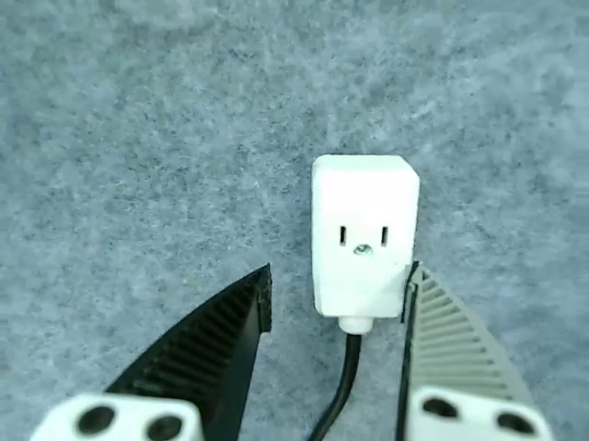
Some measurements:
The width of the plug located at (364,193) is 2.8 cm.
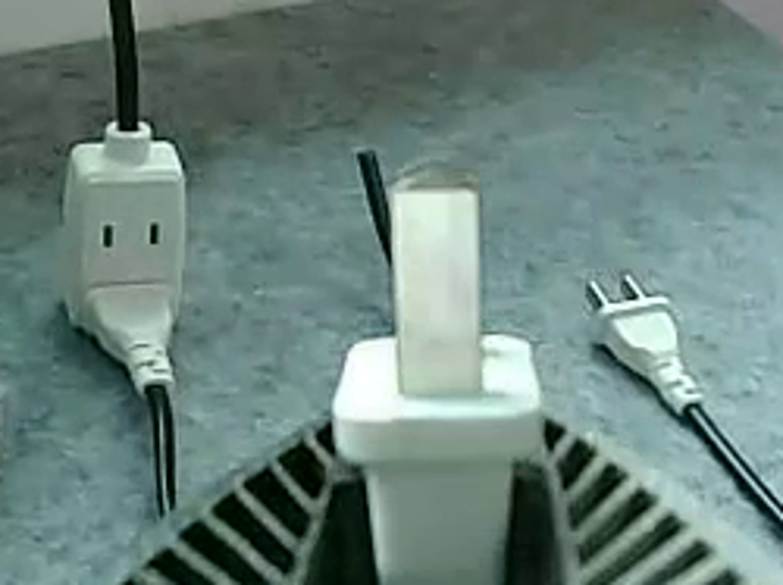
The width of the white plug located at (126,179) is 3.0 cm.
